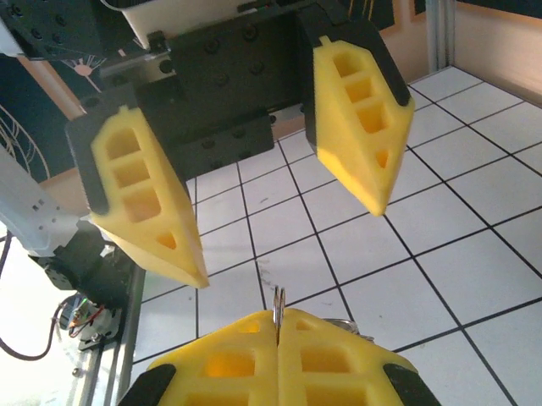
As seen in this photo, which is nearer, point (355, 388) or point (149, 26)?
point (355, 388)

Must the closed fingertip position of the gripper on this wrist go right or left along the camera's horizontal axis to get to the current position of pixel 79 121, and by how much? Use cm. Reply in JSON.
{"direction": "left", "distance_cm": 7.0}

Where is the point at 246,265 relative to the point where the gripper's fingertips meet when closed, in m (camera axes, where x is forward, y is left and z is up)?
(0.417, 0.040, -0.055)

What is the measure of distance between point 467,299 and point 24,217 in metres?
0.529

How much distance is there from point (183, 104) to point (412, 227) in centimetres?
38.8

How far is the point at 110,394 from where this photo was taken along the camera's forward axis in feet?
1.399

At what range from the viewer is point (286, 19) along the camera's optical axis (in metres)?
0.132

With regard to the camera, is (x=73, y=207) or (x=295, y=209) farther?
(x=73, y=207)

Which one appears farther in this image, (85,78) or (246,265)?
(85,78)

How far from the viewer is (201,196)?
0.689m

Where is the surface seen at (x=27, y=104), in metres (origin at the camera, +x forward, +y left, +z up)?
(0.659, 0.484, 0.203)

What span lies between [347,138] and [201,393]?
3.66 inches

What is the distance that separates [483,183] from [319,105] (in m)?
0.425

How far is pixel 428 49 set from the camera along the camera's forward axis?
732mm

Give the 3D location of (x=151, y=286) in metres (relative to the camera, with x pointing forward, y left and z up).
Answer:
(0.551, 0.198, -0.132)

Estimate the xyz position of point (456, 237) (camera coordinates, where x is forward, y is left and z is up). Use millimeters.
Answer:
(417, -233, -39)

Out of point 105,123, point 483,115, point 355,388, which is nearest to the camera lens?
point 355,388

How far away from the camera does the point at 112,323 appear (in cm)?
51.1

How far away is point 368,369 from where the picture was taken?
0.202ft

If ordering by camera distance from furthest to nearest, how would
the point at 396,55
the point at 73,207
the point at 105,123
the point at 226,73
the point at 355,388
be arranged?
1. the point at 73,207
2. the point at 396,55
3. the point at 226,73
4. the point at 105,123
5. the point at 355,388

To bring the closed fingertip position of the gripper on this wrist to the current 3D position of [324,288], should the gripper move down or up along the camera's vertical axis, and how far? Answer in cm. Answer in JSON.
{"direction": "down", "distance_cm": 7.1}

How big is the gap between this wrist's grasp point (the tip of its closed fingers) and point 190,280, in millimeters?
32

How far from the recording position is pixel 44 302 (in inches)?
24.47

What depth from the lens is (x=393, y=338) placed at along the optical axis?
357 millimetres

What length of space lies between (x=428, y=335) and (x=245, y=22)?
34.7 centimetres

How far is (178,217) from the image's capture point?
0.349 ft
